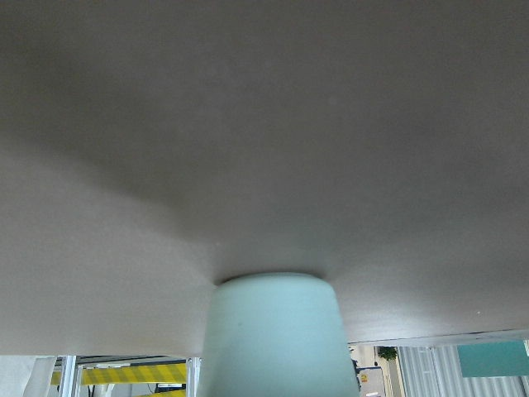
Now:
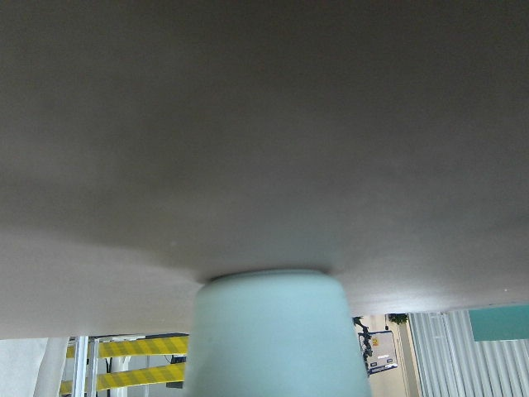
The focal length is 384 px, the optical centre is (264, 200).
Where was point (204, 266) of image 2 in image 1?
[228, 265]
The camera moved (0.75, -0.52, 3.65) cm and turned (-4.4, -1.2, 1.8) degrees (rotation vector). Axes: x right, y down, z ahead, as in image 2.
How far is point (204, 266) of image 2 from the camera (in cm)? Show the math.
Match in image 1: (228, 265)
Lens distortion: small
Without the rotation = (228, 265) rotated by (4.4, 1.2, -1.8) degrees = (238, 236)
Disparity in x = 238 - 204 = 34 px
Pixels from centre = 238 - 264 = -26 px
Depth = (focal length × move right - pixels from centre × move ahead) / disparity = (384 × 0.75 - (-26) × 3.65) / 34 = (288 - (-94.9)) / 34 = 382.9 / 34 = 11.3 cm
